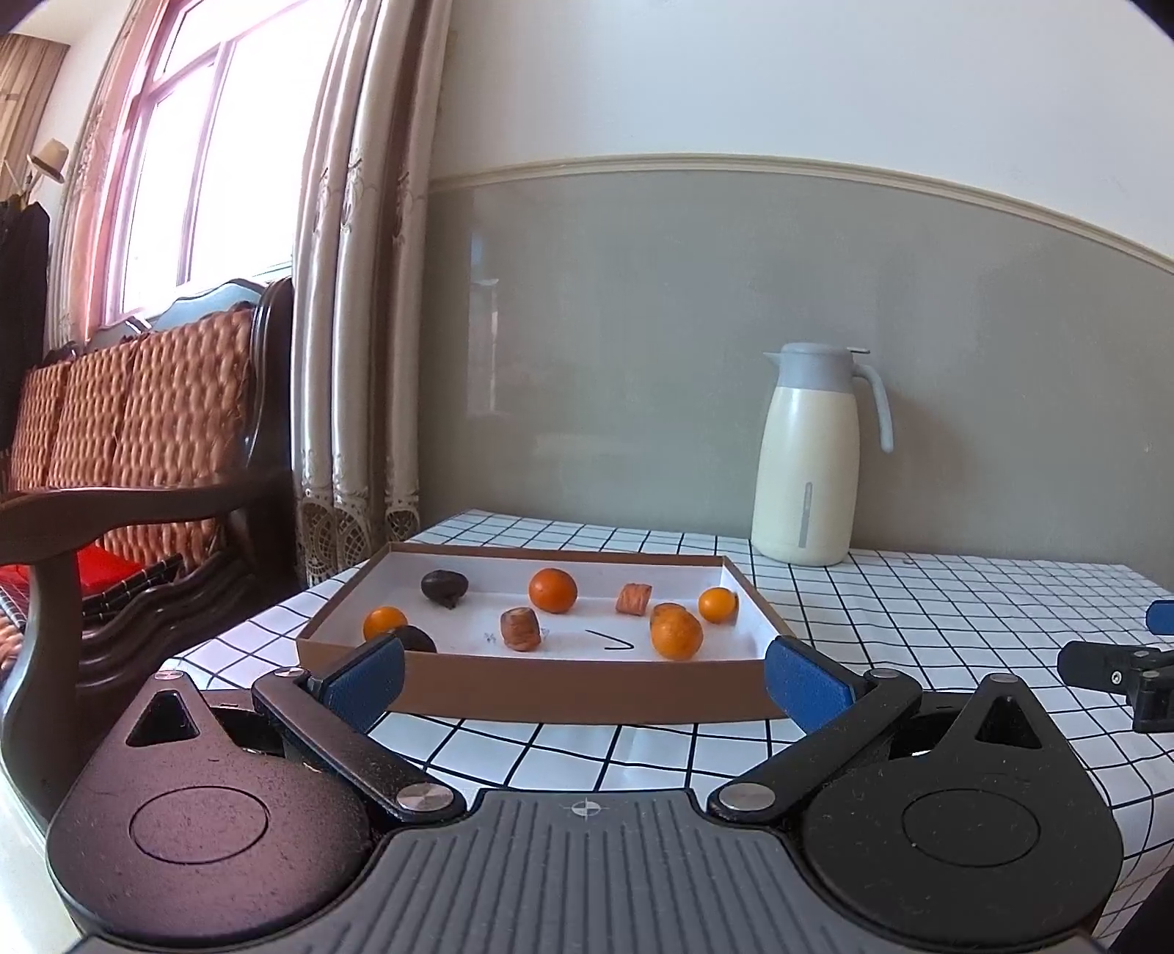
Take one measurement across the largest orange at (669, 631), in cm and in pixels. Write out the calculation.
True span ≈ 4.1 cm
Endpoints: (650, 631), (703, 631)
Span in pixels = 703 - 650 = 53 px
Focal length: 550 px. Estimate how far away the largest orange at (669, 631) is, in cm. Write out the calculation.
Distance = focal length · true span / span in pixels = 550 · 4.1 / 53 = 42.5 cm
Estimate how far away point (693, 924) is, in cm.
4.1
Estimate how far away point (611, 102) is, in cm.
72.1
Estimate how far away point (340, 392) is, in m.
0.74
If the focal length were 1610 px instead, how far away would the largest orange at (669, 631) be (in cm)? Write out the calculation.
Distance = focal length · true span / span in pixels = 1610 · 4.1 / 53 = 124.5 cm
